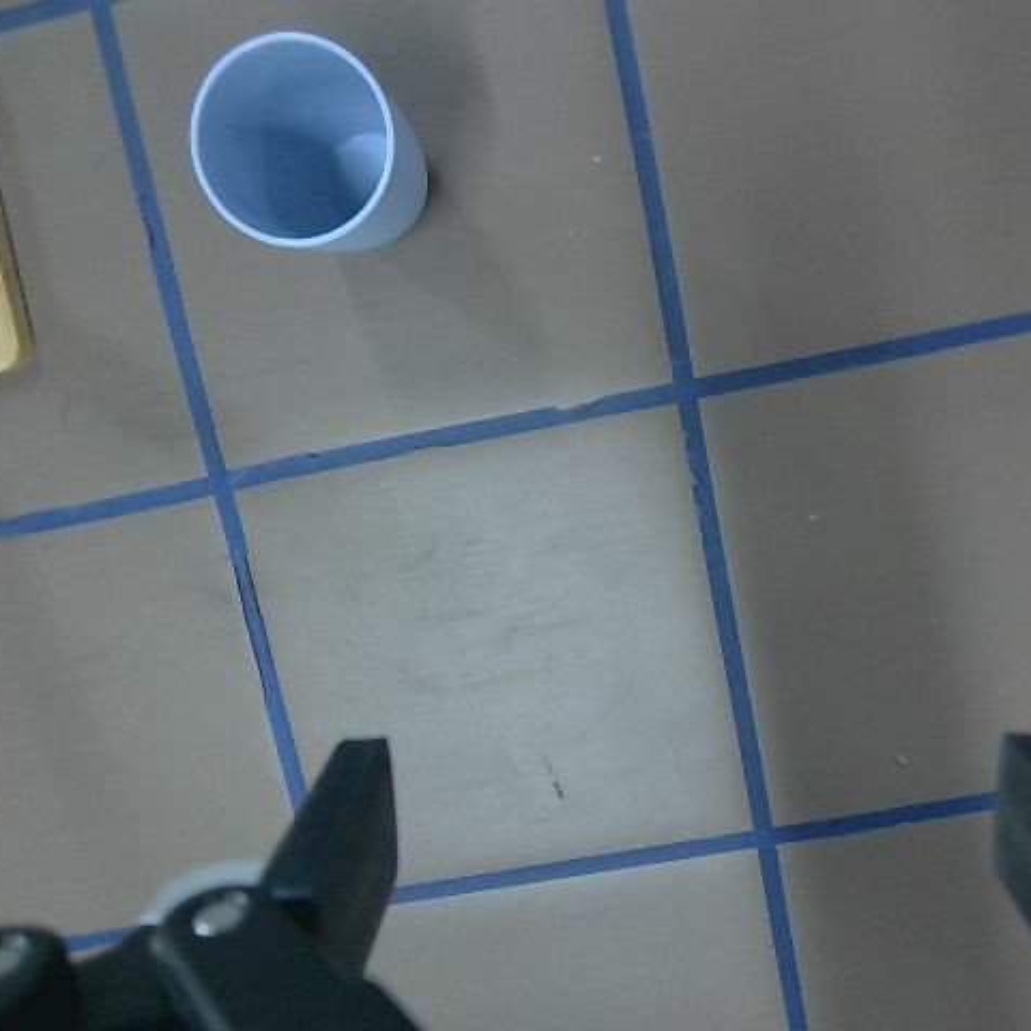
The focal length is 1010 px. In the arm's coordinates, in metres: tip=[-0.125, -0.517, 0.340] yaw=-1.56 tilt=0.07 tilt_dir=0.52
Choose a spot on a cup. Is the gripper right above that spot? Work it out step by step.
Cup: at (310, 162)
Going straight down, the gripper lands at: (685, 490)
Gap right in the picture ≈ -0.172 m
Gap up in the picture ≈ 0.158 m
Picture right, in the arm's axes = (cos(yaw), sin(yaw)) = (cos(-1.56), sin(-1.56)) = (0.011, -1.000)
Picture up, in the arm's axes = (-sin(yaw), cos(yaw)) = (1.000, 0.011)
Move = gap right × picture right + gap up × picture up = -0.172 × (0.011, -1.000) + 0.158 × (1.000, 0.011) = (0.156, 0.174) m
New position = tip + move = (-0.125, -0.517) + (0.156, 0.174) = (0.031, -0.343) m
Length of the move = √(0.156² + 0.174²) = 0.234 m
Lined up (within 0.02 m)? 0.234 ≥ 0.02, so no
